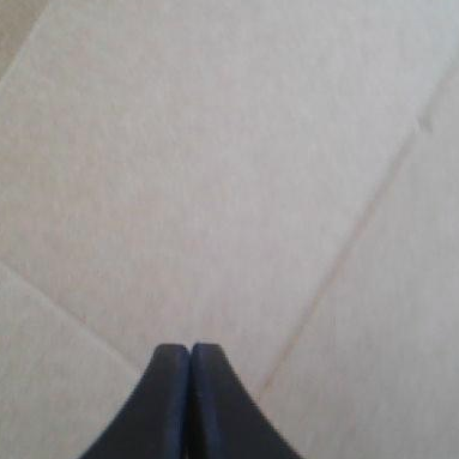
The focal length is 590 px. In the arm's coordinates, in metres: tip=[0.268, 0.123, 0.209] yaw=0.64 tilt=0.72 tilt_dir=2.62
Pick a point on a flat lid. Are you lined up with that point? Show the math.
Flat lid: at (197, 164)
Going straight down, the gripper lands at: (285, 398)
Gap right in the image ~ -0.035 m
Gap up in the image ~ 0.101 m
Image right, in the arm's axes = (cos(yaw), sin(yaw)) = (cos(0.64), sin(0.64)) = (0.802, 0.597)
Image up, in the arm's axes = (-sin(yaw), cos(yaw)) = (-0.597, 0.802)
Move = gap right * image right + gap up * image up = -0.035 * (0.802, 0.597) + 0.101 * (-0.597, 0.802) = (-0.088, 0.060) m
Goal = tip + move = (0.268, 0.123) + (-0.088, 0.060) = (0.180, 0.183) m
Length of the move = sqrt((-0.088)**2 + 0.060**2) = 0.107 m
Lined up (within 0.02 m)? 0.107 >= 0.02, so no
